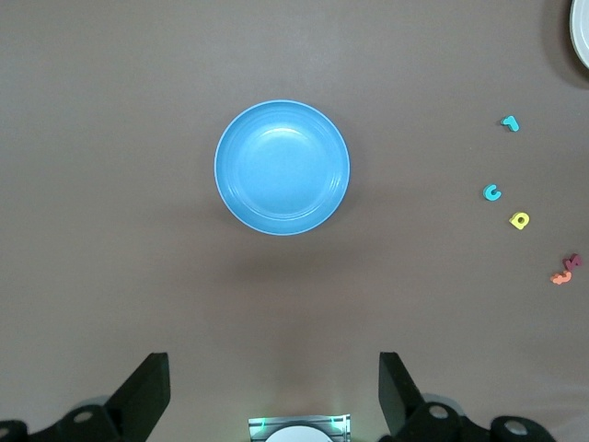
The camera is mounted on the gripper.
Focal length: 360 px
1. Width of the blue plate greater than 16 inches? Write 1 for yes and 0 for no.
0
